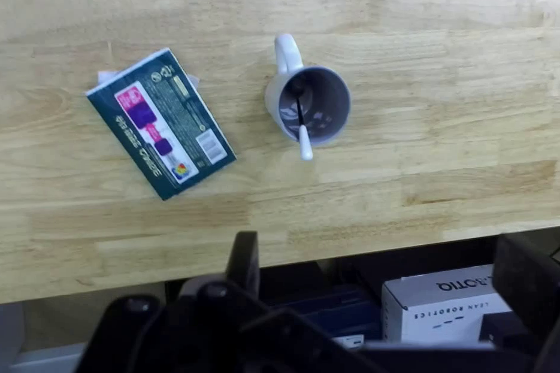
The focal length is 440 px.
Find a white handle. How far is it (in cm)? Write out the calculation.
Pixel: (287, 51)
Edges: (285, 34), (291, 72)
Size in the image = sqrt((291 - 285)**2 + (72 - 34)**2) = 38 px
Actual size ~ 4.0 cm
Depth = focal length * actual size / size in the image = 440 * 4.0 / 38 = 46.3 cm
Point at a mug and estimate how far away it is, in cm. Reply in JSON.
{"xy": [319, 109], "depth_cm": 57.2}
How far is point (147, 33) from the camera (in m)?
0.527
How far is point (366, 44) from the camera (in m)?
0.590
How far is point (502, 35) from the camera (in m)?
0.631
